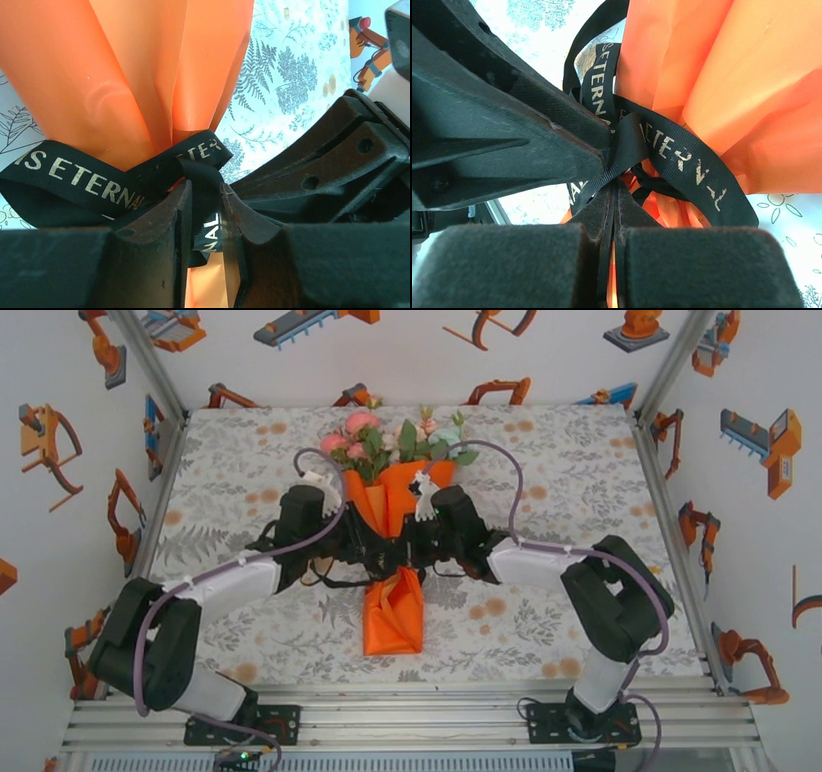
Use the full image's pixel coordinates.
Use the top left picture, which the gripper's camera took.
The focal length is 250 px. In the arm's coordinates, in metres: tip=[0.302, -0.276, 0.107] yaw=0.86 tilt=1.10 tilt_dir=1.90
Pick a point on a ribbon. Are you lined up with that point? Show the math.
Ribbon: pixel (71, 175)
Where the gripper would land if lowered straight down: (204, 186)
Offset right in the image ≈ -0.067 m
Offset up in the image ≈ 0.009 m
Image right, in the arm's axes = (cos(yaw), sin(yaw)) = (cos(0.86), sin(0.86)) = (0.652, 0.758)
Image up, in the arm's axes = (-sin(yaw), cos(yaw)) = (-0.758, 0.652)
Move = offset right × image right + offset up × image up = -0.067 × (0.652, 0.758) + 0.009 × (-0.758, 0.652) = (-0.051, -0.045) m
Target = tip + move = (0.302, -0.276) + (-0.051, -0.045) = (0.251, -0.321) m
Length of the move = √((-0.051)² + (-0.045)²) = 0.068 m
Lined up (within 0.02 m)? 0.068 ≥ 0.02, so no
